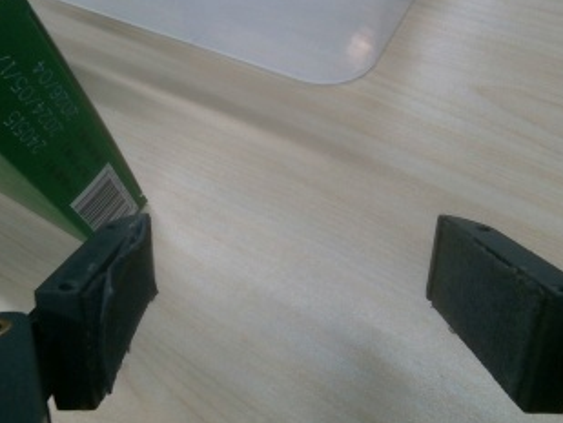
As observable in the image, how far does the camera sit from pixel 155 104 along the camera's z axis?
0.186m

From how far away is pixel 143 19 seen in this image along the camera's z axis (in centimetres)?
21.8

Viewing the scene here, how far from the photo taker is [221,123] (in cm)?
18.1

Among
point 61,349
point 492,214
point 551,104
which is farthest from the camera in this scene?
point 551,104

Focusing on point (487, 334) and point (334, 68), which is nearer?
point (487, 334)

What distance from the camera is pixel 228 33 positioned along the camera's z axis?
0.695 ft

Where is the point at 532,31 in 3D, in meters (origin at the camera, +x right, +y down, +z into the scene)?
(0.131, -0.094, 0.215)

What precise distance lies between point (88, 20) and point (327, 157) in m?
0.163

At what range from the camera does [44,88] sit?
93 millimetres

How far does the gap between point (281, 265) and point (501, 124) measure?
0.120 metres

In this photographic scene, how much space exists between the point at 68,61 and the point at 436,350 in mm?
218

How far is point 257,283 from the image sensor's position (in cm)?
14.3

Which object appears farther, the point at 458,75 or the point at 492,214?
the point at 458,75

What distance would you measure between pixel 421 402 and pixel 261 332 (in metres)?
0.054

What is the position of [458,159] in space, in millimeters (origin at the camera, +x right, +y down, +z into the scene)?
(75, -22, 173)

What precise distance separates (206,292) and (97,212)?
0.155 ft

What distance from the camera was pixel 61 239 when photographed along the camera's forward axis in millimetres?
149

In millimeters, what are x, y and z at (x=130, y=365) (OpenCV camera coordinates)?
(-50, 51, 128)

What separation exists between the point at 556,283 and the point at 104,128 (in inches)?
4.66

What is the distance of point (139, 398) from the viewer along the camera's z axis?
0.123m

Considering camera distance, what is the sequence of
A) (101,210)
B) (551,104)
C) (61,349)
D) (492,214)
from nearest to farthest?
(61,349) → (101,210) → (492,214) → (551,104)

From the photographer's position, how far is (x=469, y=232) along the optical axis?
86mm

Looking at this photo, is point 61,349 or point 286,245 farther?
point 286,245
